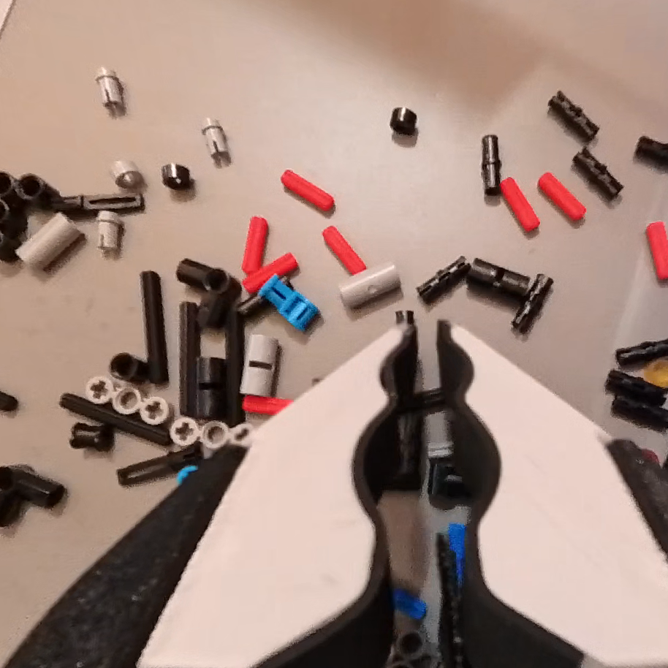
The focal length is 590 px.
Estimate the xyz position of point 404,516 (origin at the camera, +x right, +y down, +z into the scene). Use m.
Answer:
(0.020, 0.050, 0.153)

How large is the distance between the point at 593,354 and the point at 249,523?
0.366 feet

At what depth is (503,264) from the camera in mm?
163

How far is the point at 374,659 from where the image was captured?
72 mm

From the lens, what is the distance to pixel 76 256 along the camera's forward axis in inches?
7.27

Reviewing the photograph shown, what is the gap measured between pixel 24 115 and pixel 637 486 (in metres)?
0.196

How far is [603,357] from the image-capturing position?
6.01 inches

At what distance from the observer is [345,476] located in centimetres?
8.8

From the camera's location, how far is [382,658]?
2.90 inches

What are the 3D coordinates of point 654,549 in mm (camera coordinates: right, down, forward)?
(42, 28, 68)

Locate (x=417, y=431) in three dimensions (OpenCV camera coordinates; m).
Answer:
(0.023, 0.027, 0.154)

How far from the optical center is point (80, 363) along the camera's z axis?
17.8 centimetres

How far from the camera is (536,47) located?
0.573ft

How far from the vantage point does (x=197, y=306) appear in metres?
0.174
